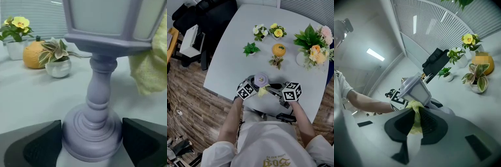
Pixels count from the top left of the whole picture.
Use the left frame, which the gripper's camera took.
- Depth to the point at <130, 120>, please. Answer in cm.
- 8.2 cm
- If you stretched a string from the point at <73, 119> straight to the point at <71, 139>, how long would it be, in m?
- 0.024 m
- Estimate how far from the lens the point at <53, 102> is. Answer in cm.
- 15.7 cm
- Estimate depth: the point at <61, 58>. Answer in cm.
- 20.2 cm
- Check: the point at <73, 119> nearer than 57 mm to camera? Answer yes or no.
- No
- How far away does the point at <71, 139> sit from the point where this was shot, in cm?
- 9.8 cm
